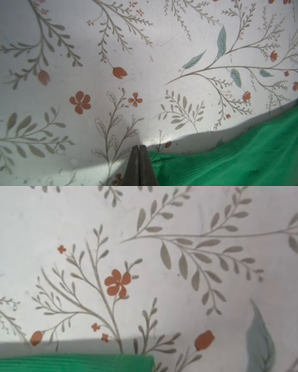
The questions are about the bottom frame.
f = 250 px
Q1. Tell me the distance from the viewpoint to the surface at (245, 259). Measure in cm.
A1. Around 11.3 centimeters.

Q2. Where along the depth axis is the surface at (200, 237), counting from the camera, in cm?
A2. Around 11.7 centimeters.

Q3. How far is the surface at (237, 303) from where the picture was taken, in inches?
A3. Around 4.4 inches.

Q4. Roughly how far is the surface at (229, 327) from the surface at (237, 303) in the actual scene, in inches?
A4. Around 0.4 inches.

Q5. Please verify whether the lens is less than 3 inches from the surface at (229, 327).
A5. No.

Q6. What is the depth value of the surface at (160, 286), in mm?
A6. Around 117 millimeters.

